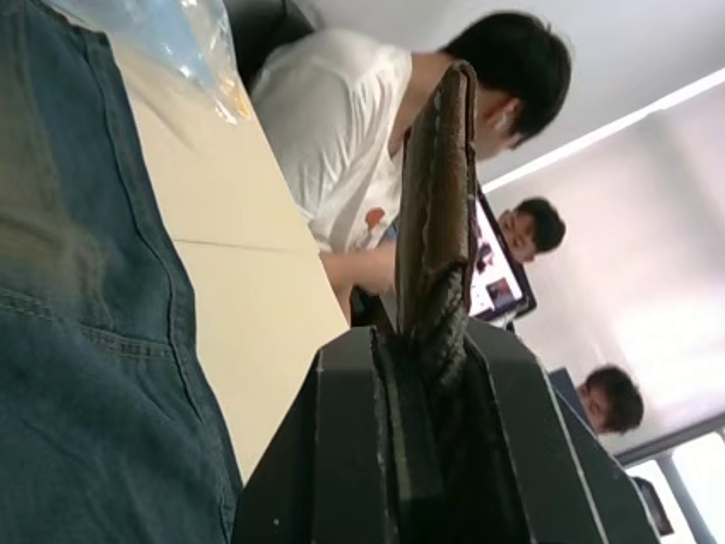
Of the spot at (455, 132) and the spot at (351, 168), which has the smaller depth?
the spot at (455, 132)

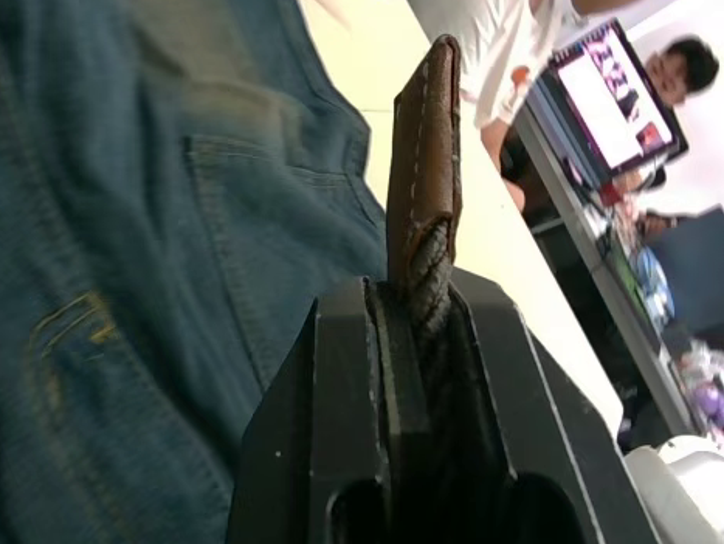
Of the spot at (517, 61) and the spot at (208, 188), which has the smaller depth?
the spot at (208, 188)

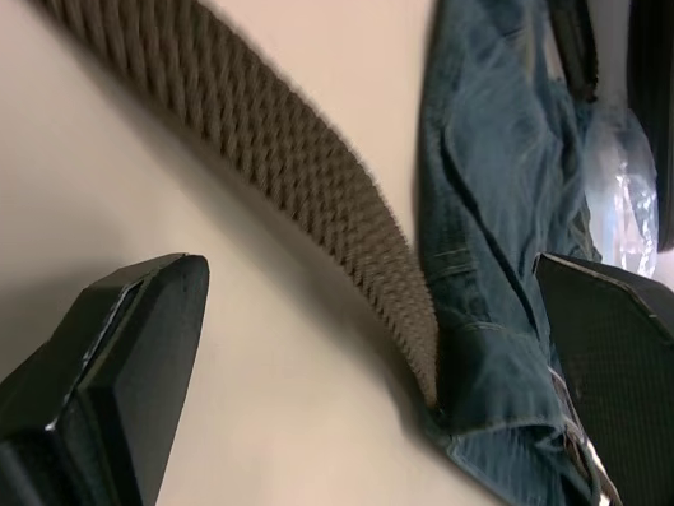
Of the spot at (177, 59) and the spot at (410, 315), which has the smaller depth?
the spot at (177, 59)

